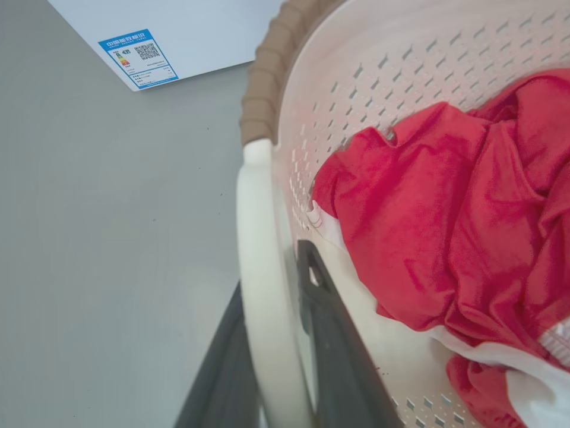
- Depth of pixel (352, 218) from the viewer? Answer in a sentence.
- Looking through the camera, pixel (352, 218) is about 19.7 cm away.
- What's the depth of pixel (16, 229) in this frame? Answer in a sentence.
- The distance from the camera to pixel (16, 229) is 50.6 cm.
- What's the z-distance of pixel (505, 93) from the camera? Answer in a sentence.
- The camera is separated from pixel (505, 93) by 18.1 cm.
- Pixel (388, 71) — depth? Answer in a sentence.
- Looking through the camera, pixel (388, 71) is about 15.7 cm away.
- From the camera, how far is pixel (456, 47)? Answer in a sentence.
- By my estimate, pixel (456, 47) is 15.3 cm from the camera.
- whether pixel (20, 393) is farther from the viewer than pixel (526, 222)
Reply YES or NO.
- YES
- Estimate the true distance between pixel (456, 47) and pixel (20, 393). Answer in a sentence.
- The 3D distance between pixel (456, 47) and pixel (20, 393) comes to 71.6 cm.
